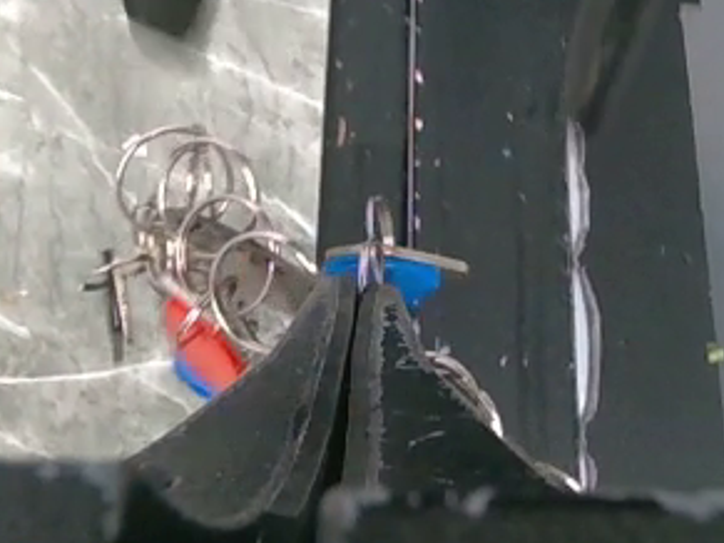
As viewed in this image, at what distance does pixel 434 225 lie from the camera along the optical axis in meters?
0.379

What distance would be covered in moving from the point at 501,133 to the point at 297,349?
0.287m

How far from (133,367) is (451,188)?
138mm

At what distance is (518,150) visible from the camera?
1.265 ft

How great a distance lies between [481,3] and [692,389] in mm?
177

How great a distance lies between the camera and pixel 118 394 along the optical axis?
0.360 meters

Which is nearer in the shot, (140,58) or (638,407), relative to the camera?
(638,407)

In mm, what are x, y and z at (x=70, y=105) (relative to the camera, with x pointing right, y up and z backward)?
(-115, 66, -387)

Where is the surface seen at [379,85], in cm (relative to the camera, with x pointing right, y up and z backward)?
(0.7, 7.7, -39.7)

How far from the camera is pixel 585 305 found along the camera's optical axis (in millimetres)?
371

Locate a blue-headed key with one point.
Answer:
[389,257]

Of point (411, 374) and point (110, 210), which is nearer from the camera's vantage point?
point (411, 374)

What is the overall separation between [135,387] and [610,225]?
19.0 centimetres

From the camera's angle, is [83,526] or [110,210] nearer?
[83,526]

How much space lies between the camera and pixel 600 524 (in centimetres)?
3.4

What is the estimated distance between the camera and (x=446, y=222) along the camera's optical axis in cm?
37.9

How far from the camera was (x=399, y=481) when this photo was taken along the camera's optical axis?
78mm

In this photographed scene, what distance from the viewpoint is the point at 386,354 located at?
0.113 meters
